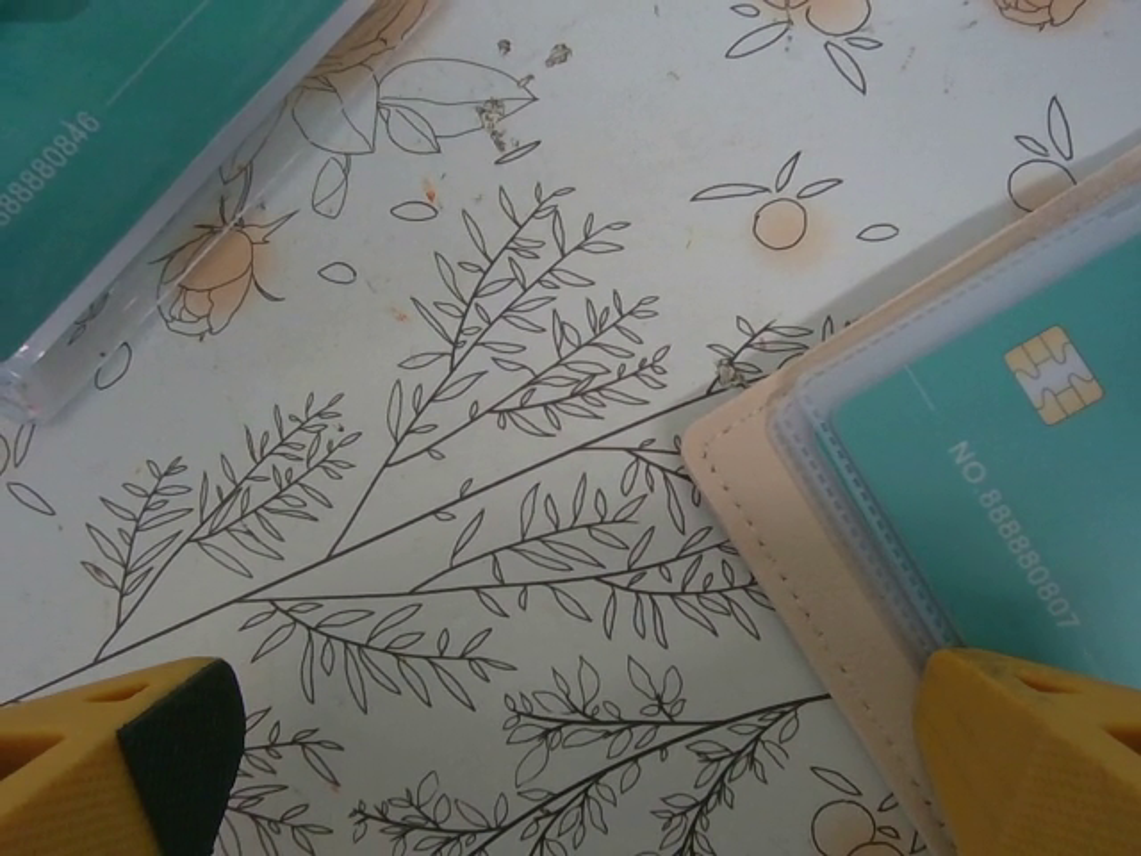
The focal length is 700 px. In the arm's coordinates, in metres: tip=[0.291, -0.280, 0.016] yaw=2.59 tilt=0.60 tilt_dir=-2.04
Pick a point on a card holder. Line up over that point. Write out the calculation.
Card holder: pixel (771, 464)
Where the gripper would land: (581, 677)
Offset right in the image ≈ 0.029 m
Offset up in the image ≈ 0.029 m
Image right, in the arm's axes = (cos(yaw), sin(yaw)) = (cos(2.59), sin(2.59)) = (-0.852, 0.524)
Image up, in the arm's axes = (-sin(yaw), cos(yaw)) = (-0.524, -0.852)
Move = offset right × image right + offset up × image up = 0.029 × (-0.852, 0.524) + 0.029 × (-0.524, -0.852) = (-0.040, -0.010) m
Target = tip + move = (0.291, -0.280) + (-0.040, -0.010) = (0.251, -0.290) m
Length of the move = √((-0.040)² + (-0.010)²) = 0.041 m
Already lined up (within 0.02 m)? 0.041 ≥ 0.02, so no
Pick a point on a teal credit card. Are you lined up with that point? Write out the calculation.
Teal credit card: pixel (995, 450)
Where the gripper would land: (581, 677)
Offset right in the image ≈ 0.057 m
Offset up in the image ≈ 0.031 m
Image right, in the arm's axes = (cos(yaw), sin(yaw)) = (cos(2.59), sin(2.59)) = (-0.852, 0.524)
Image up, in the arm's axes = (-sin(yaw), cos(yaw)) = (-0.524, -0.852)
Move = offset right × image right + offset up × image up = 0.057 × (-0.852, 0.524) + 0.031 × (-0.524, -0.852) = (-0.065, 0.003) m
Target = tip + move = (0.291, -0.280) + (-0.065, 0.003) = (0.226, -0.277) m
Length of the move = √((-0.065)² + 0.003²) = 0.065 m
Lined up (within 0.02 m)? 0.065 ≥ 0.02, so no
